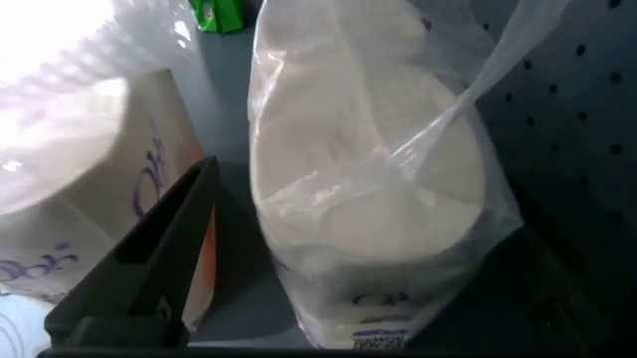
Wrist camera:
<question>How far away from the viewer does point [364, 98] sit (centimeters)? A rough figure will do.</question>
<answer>12</answer>
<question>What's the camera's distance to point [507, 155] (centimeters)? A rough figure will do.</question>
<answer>24</answer>
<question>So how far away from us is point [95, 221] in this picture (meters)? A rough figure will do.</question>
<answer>0.11</answer>
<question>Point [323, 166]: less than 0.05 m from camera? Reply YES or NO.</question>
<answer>NO</answer>
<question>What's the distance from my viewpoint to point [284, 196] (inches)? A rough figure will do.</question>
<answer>4</answer>
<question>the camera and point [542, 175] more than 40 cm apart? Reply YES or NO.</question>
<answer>NO</answer>
